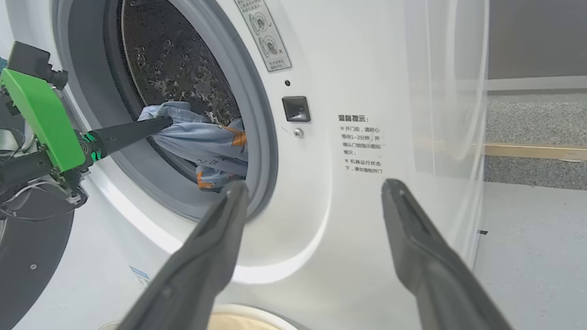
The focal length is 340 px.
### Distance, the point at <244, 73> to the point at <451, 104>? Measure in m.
approx. 0.198 metres

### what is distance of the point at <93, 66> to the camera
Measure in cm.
approx. 46.0 centimetres

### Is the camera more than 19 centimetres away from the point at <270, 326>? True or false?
true

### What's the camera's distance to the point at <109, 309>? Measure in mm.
approx. 839 millimetres

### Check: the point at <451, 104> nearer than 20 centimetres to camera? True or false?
false

